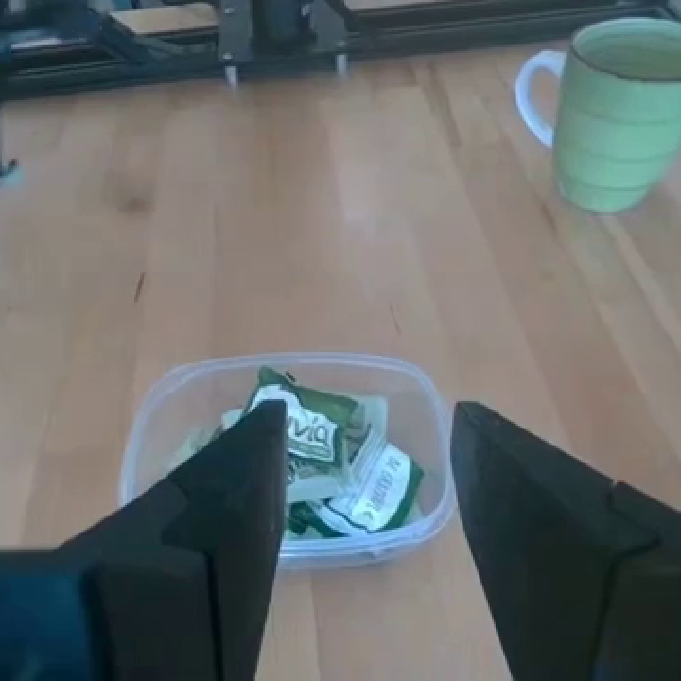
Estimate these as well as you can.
- On which side, left or right, of the fingers is the green mug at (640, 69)?
- In the photo, the green mug is found to the right of the gripper.
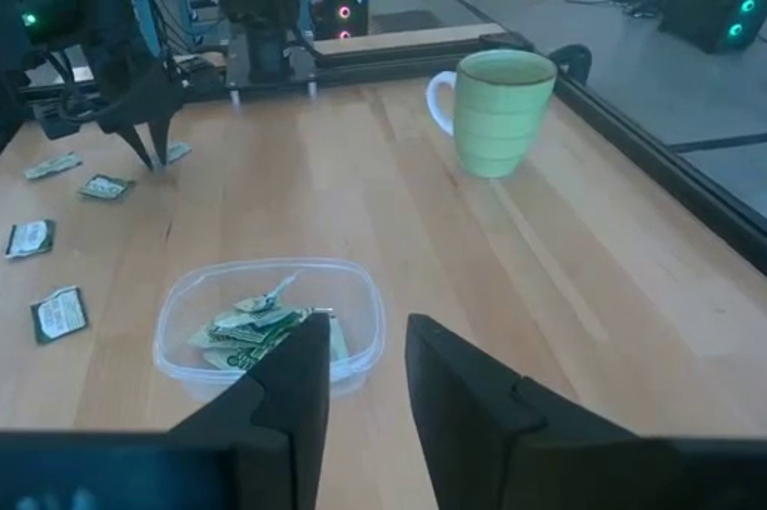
- On which side, left or right, of the fingers is the green mug?
- In the photo, the green mug is found to the right of the gripper.
